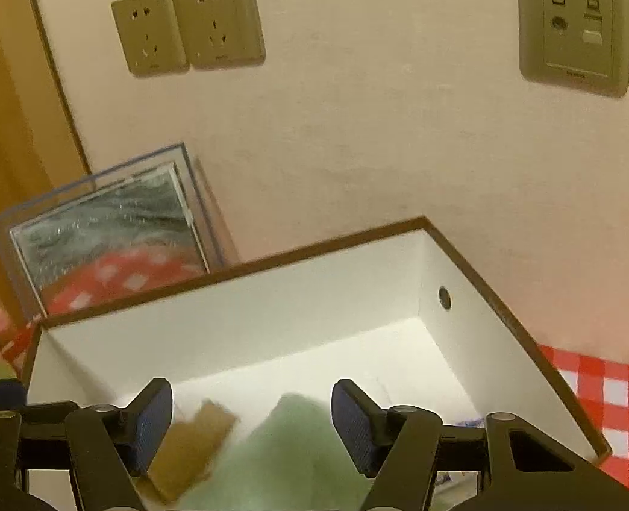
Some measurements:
[request] delta depth the spot at (x=155, y=84) vs the green cloth at pixel (x=290, y=461)? Roughly is fine. Reply in plain English.
[reply] It's 0.16 m farther away.
[request] how far away is the box at pixel (x=482, y=364) from the camera in this shot
Roughly is fine. Reply in plain English.
[reply] I'd say 0.33 m.
[request] depth check: the spot at (x=365, y=50) vs the spot at (x=517, y=438), which is farther
Reply in plain English.
[reply] The farther one is the spot at (x=365, y=50).
[request] Depth of the spot at (x=275, y=262) from the viewer? Roughly is fine. Reply in plain English.
[reply] That's 0.36 m.
[request] Give the 3D distance separating the spot at (x=155, y=84) and the box at pixel (x=482, y=364). Roughly is fine. Reply in plain English.
[reply] My estimate is 0.41 m.
[request] Roughly how far is the spot at (x=380, y=51) from the green cloth at pixel (x=290, y=461) in the actual scene? Roughly is fine. Reply in plain English.
[reply] I get 0.31 m.
[request] Are the camera and the spot at (x=380, y=51) separated by more than 0.6 m?
[reply] Nope.
